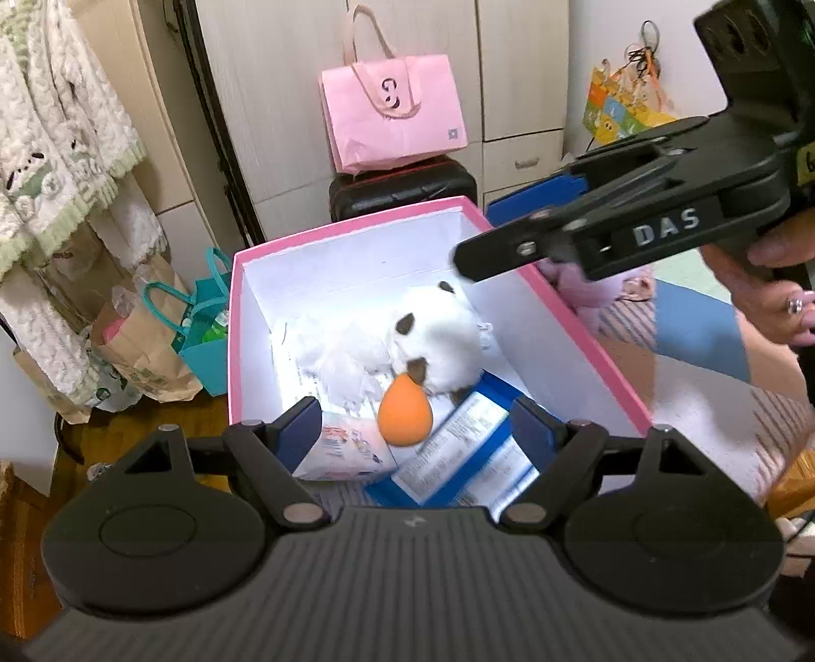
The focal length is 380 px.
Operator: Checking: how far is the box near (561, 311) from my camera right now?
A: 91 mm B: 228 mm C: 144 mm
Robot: B
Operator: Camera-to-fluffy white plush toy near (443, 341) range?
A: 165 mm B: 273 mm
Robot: B
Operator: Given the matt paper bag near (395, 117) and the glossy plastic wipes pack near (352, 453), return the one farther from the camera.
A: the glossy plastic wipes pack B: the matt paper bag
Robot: B
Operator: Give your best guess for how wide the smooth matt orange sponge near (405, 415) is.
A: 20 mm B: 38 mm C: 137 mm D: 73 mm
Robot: B
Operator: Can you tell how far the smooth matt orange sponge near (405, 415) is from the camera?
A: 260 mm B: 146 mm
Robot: A
